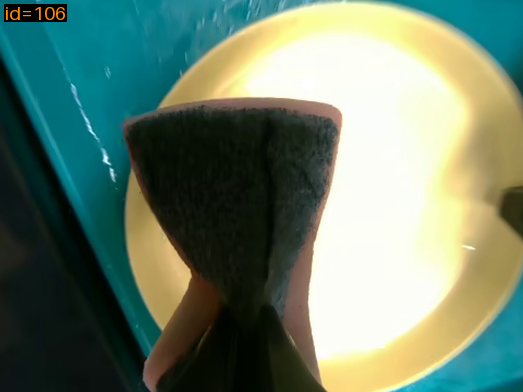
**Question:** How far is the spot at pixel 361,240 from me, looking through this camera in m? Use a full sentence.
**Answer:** Judging by eye, the spot at pixel 361,240 is 0.179m from the camera.

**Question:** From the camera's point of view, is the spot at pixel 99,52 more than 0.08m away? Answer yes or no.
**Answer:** yes

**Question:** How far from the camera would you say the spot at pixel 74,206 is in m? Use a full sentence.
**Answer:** The spot at pixel 74,206 is at a depth of 0.157m.

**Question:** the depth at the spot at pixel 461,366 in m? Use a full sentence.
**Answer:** The distance from the camera to the spot at pixel 461,366 comes out to 0.208m.

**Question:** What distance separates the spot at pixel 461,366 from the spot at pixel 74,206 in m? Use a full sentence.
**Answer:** From the spot at pixel 461,366 to the spot at pixel 74,206 it is 0.227m.

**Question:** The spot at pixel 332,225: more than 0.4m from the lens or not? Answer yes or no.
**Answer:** no

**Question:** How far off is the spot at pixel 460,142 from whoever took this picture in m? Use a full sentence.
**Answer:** Seen from the camera, the spot at pixel 460,142 lies at a depth of 0.171m.

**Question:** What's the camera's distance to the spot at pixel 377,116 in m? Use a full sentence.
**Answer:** From where the picture was taken, the spot at pixel 377,116 is about 0.164m away.

